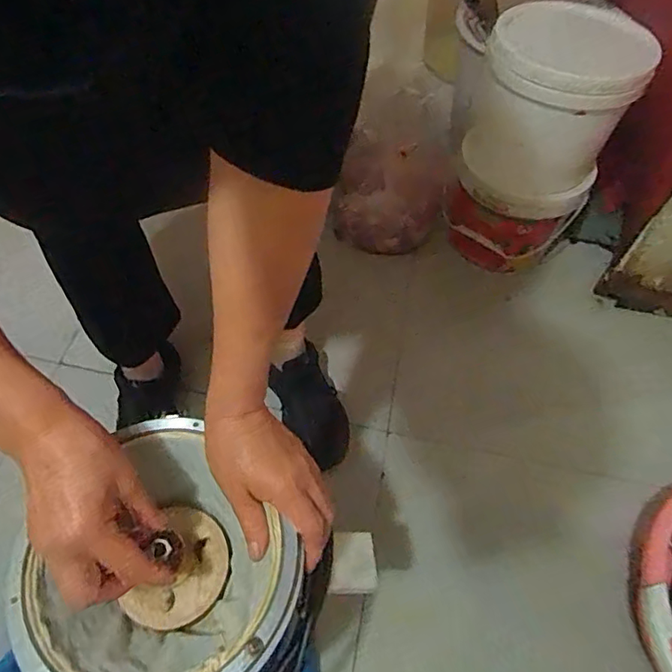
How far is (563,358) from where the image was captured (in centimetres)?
108.8

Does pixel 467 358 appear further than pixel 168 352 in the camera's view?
Yes

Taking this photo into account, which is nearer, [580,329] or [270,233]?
[270,233]

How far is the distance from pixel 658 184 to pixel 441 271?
0.423m

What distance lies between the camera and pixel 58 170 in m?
0.534

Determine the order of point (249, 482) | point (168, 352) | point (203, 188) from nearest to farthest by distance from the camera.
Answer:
point (249, 482) → point (203, 188) → point (168, 352)

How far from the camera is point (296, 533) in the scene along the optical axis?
413mm

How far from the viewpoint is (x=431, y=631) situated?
770 mm

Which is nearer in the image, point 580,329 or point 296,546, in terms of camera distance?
point 296,546

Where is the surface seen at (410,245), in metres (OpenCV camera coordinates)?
(0.153, -0.191, 1.104)

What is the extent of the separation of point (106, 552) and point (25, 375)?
129 millimetres

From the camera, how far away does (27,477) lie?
1.122 ft

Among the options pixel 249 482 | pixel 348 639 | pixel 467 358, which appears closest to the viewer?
pixel 249 482

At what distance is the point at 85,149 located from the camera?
1.727ft

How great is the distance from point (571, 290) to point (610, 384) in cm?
20.6

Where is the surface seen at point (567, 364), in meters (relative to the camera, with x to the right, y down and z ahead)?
(0.457, 0.054, 1.083)

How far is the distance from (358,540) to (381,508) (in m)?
0.318

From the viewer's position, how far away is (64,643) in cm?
37.8

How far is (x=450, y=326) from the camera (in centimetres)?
107.3

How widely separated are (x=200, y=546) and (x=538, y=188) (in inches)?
28.56

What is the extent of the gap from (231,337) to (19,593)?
0.773ft

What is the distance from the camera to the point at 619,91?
78.9cm

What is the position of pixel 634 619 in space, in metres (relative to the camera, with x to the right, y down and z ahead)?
(0.414, 0.392, 0.782)
